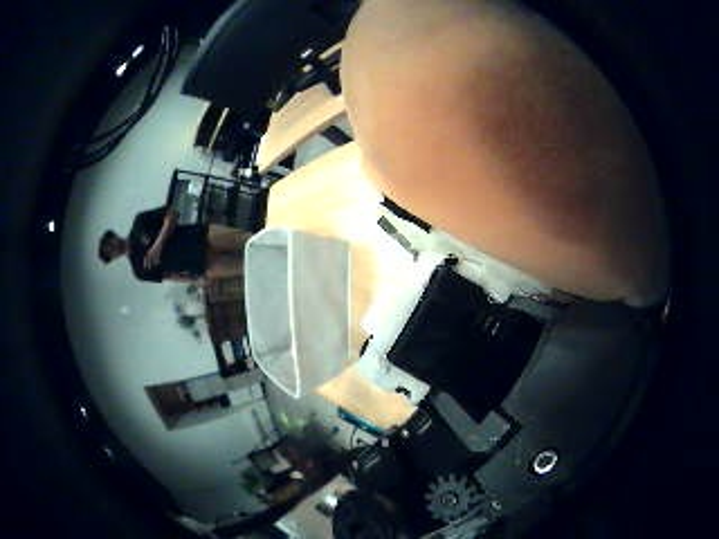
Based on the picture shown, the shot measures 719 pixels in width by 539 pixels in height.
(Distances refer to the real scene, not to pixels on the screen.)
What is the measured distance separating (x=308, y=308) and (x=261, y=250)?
255mm

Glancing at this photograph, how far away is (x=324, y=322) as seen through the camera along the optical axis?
12.93 inches

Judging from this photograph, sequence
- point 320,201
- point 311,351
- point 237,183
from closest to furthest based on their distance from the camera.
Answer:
point 311,351, point 320,201, point 237,183

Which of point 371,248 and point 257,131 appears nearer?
point 371,248

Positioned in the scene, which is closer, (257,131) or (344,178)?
(344,178)

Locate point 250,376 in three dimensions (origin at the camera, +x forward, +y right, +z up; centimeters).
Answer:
(219.1, -173.4, -183.9)

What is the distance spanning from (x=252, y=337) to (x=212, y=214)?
233.8cm

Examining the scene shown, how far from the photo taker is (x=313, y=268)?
12.15 inches

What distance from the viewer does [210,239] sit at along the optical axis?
106.6cm

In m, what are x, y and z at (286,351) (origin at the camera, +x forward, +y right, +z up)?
(0.464, -0.212, -0.266)

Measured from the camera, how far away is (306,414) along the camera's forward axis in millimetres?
1828

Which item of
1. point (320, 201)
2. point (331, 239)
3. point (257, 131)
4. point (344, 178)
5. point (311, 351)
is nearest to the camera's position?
point (311, 351)

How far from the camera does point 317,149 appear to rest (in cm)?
172.5

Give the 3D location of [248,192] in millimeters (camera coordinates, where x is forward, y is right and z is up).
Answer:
(2276, -1695, 1153)

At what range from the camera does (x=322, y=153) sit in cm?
166.3

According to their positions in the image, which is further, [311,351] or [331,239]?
[331,239]

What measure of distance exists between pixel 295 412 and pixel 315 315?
2891mm

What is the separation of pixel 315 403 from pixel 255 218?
9.120 ft

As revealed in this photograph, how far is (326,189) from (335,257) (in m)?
0.215

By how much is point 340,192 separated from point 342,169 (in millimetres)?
64

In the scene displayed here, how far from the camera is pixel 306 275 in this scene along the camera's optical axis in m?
0.296

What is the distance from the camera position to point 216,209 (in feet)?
6.091

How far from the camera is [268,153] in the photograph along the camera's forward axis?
563 mm
